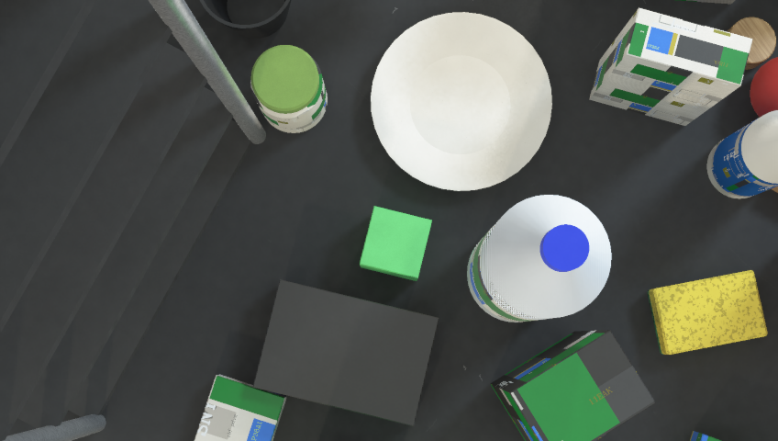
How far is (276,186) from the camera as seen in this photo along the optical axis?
3.483 feet

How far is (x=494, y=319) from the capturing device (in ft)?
3.441

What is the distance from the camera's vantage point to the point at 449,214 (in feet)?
3.473

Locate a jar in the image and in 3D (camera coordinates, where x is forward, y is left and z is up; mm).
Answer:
(289, 88), at (971, 84, 111)

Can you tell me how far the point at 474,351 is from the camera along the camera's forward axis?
1.046m

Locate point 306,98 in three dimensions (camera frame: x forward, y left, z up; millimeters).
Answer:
(970, 69, 102)

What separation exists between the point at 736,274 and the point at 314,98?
40.4cm

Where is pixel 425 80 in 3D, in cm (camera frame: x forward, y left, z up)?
(106.7, -3.4, 12.9)

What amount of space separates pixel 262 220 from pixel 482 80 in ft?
0.788

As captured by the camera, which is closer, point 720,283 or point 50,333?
point 50,333

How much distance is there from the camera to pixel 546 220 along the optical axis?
0.784 metres

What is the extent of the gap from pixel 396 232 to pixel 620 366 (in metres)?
0.236

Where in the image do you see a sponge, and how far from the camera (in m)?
(706, 312), 1.021 m

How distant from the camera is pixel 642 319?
3.440ft

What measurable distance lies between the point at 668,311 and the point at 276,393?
1.166 feet

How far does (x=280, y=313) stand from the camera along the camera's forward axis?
100.8cm

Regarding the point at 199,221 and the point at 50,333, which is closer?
the point at 50,333

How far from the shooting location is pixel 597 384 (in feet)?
2.856

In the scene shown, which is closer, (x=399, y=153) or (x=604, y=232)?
(x=604, y=232)
